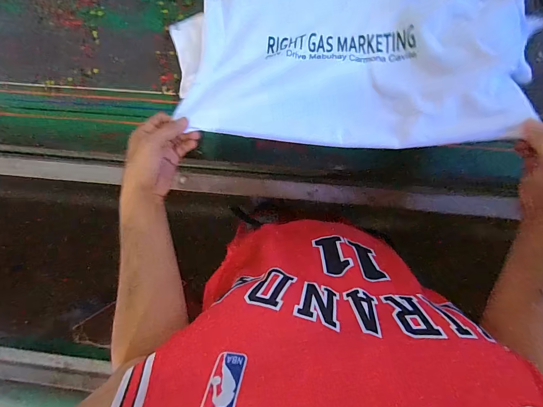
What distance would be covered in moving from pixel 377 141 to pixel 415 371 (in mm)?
335

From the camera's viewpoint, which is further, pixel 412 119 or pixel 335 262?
pixel 412 119

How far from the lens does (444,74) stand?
1.505 ft

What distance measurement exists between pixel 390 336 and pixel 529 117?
1.157ft

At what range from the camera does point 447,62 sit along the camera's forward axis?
0.46 metres

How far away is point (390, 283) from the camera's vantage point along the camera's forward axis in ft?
1.13

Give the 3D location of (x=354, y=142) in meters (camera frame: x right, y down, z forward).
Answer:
(0.127, -0.094, 0.488)

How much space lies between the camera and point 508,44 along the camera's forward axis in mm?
451

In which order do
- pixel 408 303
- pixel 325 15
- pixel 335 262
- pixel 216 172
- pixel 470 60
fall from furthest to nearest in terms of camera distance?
pixel 216 172, pixel 325 15, pixel 470 60, pixel 335 262, pixel 408 303

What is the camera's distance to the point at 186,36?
60.8 cm

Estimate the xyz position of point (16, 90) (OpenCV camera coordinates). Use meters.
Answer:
(-0.505, -0.227, 0.656)

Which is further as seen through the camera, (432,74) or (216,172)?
(216,172)

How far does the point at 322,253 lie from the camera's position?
0.41 metres

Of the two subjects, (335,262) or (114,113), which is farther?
(114,113)

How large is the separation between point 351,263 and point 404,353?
13.3 cm

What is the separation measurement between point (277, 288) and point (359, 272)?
0.357ft

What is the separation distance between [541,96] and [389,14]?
0.31 m

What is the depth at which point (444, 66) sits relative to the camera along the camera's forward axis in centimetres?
46.1

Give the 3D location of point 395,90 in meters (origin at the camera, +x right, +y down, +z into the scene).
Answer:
(0.195, -0.178, 0.493)

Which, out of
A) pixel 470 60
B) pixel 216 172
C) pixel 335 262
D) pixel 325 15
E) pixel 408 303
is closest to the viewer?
pixel 408 303

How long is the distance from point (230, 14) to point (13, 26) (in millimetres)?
440

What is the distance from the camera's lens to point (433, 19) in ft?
1.58

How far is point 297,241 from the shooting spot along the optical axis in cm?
46.6
